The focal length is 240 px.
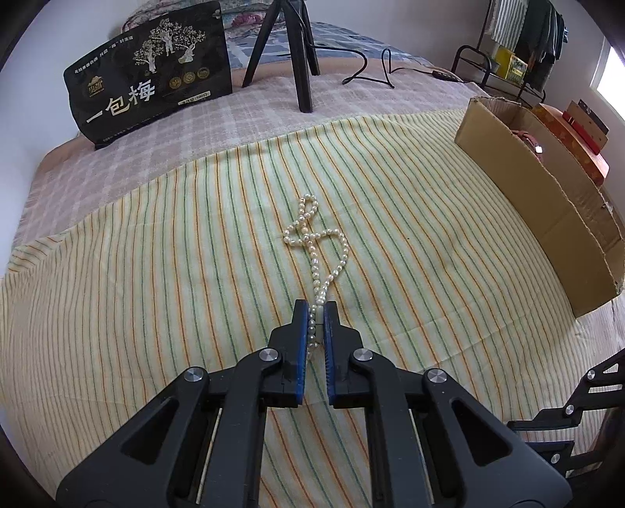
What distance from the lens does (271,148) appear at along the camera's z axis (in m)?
0.20

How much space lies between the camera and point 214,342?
115mm

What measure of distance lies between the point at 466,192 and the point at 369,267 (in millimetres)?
128

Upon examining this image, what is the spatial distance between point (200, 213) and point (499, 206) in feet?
0.85

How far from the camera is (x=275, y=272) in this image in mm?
138

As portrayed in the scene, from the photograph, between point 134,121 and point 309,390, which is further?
point 134,121

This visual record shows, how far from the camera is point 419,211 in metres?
0.17

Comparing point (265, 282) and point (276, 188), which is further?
point (276, 188)

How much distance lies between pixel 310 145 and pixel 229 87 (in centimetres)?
18.4

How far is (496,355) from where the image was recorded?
111mm

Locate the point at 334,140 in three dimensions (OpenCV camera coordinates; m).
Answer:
(0.020, -0.099, 0.207)

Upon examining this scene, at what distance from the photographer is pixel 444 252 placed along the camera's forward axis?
0.489 feet

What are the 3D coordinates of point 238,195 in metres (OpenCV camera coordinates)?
(-0.054, -0.037, 0.167)

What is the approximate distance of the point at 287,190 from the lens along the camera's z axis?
0.17 meters

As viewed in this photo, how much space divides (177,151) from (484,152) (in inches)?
12.29

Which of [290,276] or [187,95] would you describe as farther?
[187,95]

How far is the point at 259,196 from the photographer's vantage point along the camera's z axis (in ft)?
0.55

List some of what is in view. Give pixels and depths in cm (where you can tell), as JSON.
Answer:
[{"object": "pearl necklace", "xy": [318, 242]}, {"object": "tripod", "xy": [301, 51], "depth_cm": 21.0}, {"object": "black bag", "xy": [152, 78], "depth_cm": 19.8}, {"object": "open cardboard box", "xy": [547, 207]}]
